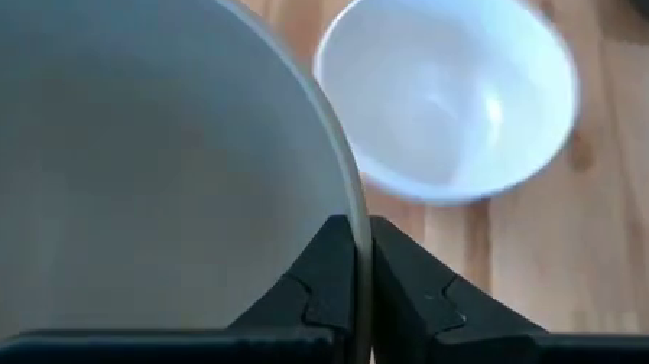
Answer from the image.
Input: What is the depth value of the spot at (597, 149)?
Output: 334mm
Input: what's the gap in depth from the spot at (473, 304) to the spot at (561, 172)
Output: 260mm
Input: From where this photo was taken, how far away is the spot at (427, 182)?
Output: 318mm
